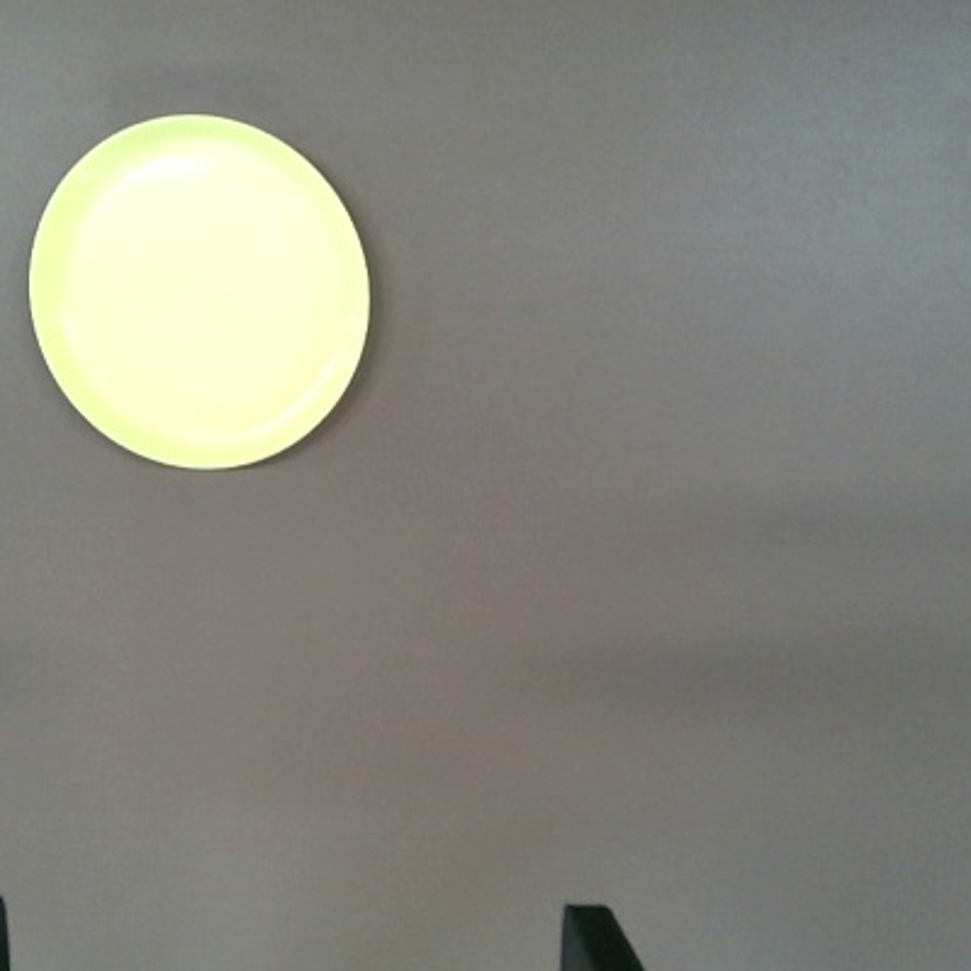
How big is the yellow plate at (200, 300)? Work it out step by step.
Actual size ≈ 18.5 cm
Opposite edges: (74, 166), (322, 414)
Apparent size = √((322 − 74)² + (414 − 166)²) = 351 px
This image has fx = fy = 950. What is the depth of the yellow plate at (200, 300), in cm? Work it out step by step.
Distance = focal length × actual size ÷ apparent size = 950 × 18.5 ÷ 351 = 50.1 cm
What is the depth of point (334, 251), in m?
0.512
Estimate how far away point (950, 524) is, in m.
0.561
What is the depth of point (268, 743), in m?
0.612
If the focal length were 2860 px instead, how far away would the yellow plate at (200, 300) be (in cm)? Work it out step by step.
Distance = focal length × actual size ÷ apparent size = 2860 × 18.5 ÷ 351 = 150.7 cm
